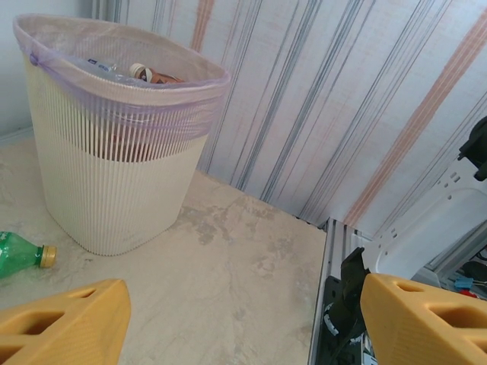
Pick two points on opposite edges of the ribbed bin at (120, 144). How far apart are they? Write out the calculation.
Actual span ~ 36.7 cm
Opposite edges: (71, 236), (128, 27)
Apparent span = sqrt((128 - 71)**2 + (236 - 27)**2) = 217 px
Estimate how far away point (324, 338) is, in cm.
47.9
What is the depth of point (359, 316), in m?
0.45
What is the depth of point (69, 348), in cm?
6.4
